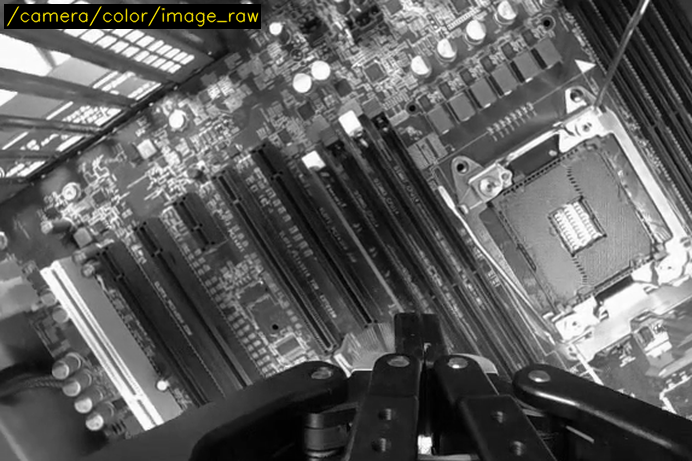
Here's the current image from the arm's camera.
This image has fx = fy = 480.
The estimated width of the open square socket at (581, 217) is 3.0 inches.
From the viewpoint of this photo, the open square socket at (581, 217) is 7.9 inches away.
